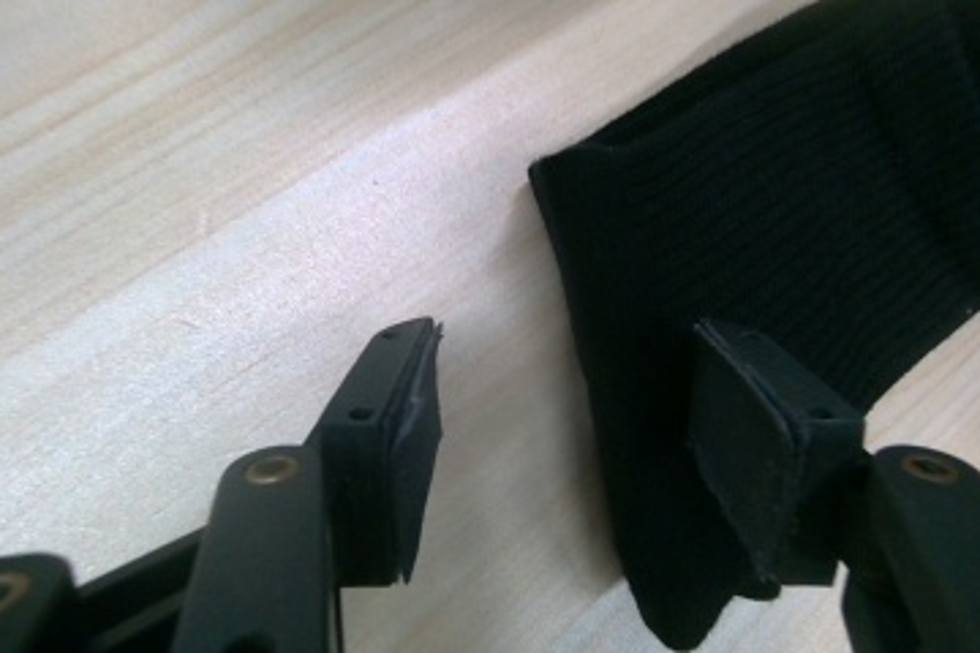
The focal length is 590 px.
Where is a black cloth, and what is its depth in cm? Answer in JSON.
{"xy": [831, 194], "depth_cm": 12.7}
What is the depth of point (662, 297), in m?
0.109
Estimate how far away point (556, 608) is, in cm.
12.0
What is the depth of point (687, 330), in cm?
11.0
